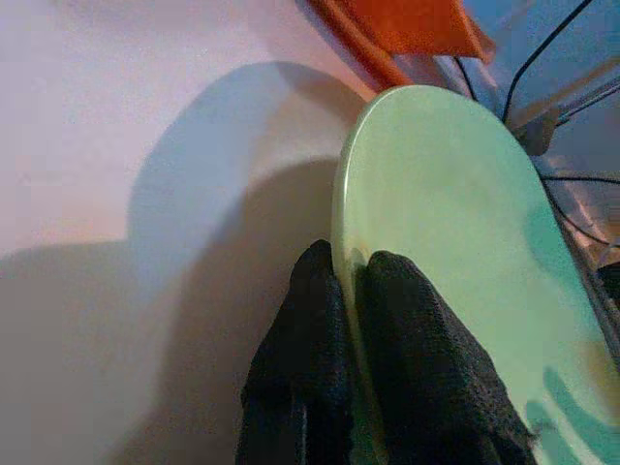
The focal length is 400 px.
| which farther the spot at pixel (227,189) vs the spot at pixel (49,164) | The spot at pixel (227,189) |
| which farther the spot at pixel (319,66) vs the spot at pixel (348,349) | The spot at pixel (319,66) |
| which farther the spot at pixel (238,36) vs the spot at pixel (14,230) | The spot at pixel (238,36) |
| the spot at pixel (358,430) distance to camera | 7 centimeters |
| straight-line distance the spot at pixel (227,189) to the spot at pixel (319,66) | 10 centimeters |
